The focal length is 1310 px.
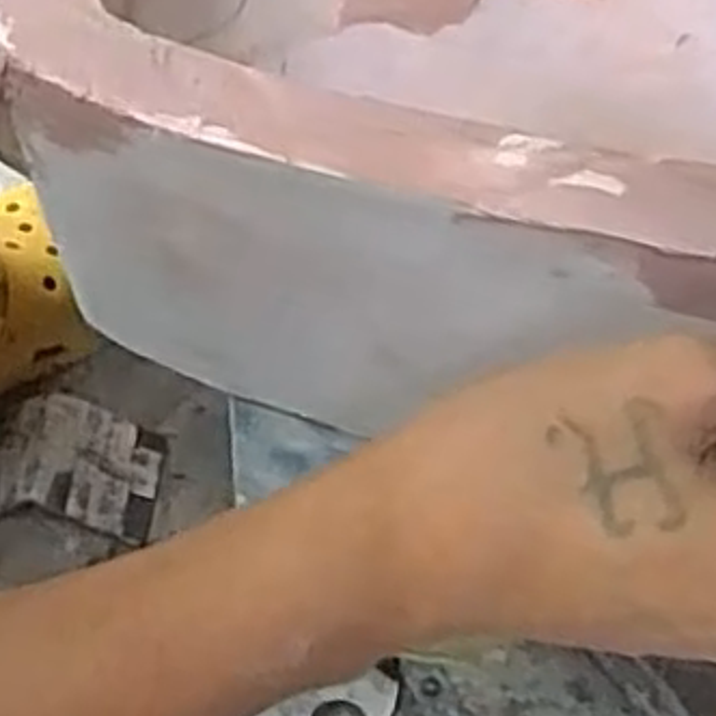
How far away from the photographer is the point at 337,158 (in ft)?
1.000

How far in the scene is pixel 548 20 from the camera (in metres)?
0.432

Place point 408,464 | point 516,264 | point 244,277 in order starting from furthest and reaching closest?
1. point 244,277
2. point 516,264
3. point 408,464

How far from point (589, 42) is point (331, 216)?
0.149 meters

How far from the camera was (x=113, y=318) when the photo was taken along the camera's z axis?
1.337 ft

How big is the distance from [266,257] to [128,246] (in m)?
0.045

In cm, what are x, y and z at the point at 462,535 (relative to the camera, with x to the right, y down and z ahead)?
(2.0, 3.5, 25.5)

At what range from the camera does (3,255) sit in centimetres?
67.9

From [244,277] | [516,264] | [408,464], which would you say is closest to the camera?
[408,464]

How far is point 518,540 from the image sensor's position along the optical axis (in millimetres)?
254

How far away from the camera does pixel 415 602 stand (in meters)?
0.255

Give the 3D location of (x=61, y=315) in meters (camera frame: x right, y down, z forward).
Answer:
(-0.159, -0.022, 0.698)

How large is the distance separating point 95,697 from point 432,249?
0.133m

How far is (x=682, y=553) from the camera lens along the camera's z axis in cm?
25.1

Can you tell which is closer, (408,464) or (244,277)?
(408,464)

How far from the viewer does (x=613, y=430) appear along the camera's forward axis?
10.22 inches

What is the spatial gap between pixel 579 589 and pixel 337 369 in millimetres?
142

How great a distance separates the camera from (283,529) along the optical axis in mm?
260

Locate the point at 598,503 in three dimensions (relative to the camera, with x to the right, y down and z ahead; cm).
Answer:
(4.6, 2.8, 25.4)

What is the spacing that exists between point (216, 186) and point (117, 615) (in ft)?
0.380

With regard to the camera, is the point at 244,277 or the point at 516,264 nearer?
the point at 516,264

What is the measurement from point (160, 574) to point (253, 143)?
10.5 cm
